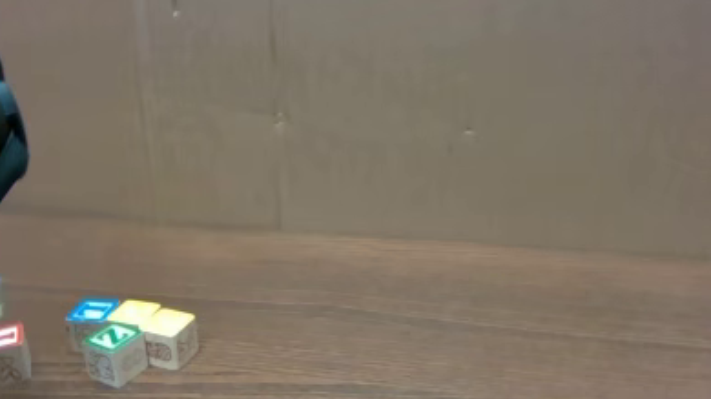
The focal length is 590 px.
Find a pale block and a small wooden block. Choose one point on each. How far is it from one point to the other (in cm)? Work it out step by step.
Pale block: pixel (86, 321), depth ≈ 42.6 cm
Small wooden block: pixel (115, 363), depth ≈ 39.9 cm
Difference in the image plane ≈ 4.0 cm
Depth difference = 42.6 - 39.9 = 2.7 cm
Total distance = √(difference in the image plane² + depth difference²) = √(4.0² + 2.7²) = 4.8 cm
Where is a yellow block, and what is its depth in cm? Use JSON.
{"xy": [135, 312], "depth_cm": 43.5}
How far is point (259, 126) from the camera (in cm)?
60.5
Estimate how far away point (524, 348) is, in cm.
44.8
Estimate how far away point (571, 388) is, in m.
0.405
